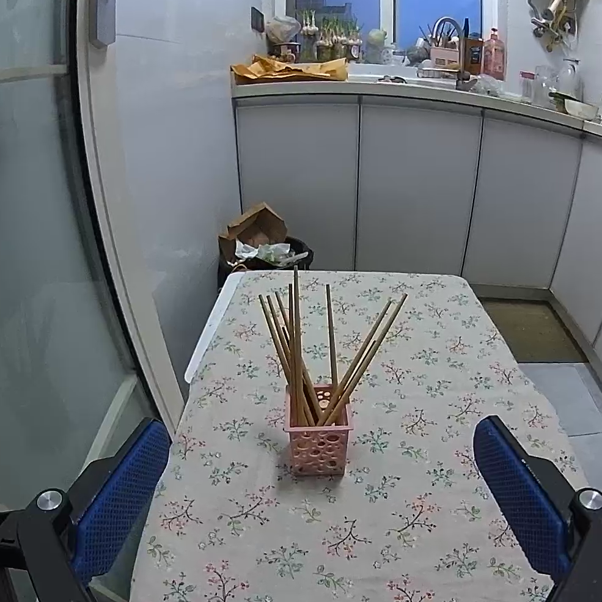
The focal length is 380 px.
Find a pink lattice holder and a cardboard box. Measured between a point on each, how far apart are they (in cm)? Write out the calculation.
Pink lattice holder: pixel (318, 451), depth ≈ 44.0 cm
Cardboard box: pixel (260, 225), depth ≈ 115.2 cm
Gap in the image plane ≈ 49.2 cm
Depth gap = 115.2 - 44.0 = 71.2 cm
Straight-line distance = √(gap in the image plane² + depth gap²) = √(49.2² + 71.2²) = 86.5 cm
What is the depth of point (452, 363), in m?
0.66
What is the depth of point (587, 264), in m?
1.06
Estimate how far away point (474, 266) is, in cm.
132.1
